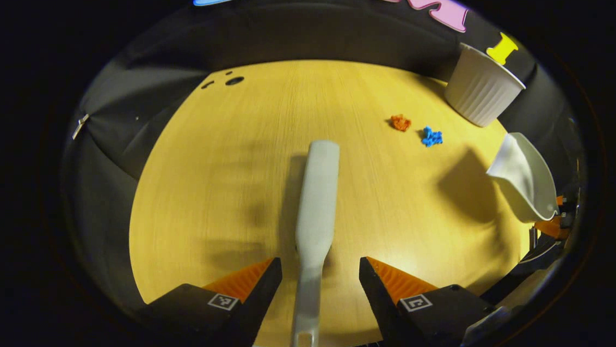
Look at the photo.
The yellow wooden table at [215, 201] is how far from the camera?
21.9 cm

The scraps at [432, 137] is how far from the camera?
26.0 cm

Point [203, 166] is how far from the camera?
24.9 cm

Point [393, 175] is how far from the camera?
23.7 cm

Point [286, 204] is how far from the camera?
21.9 cm

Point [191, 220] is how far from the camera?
20.3 cm

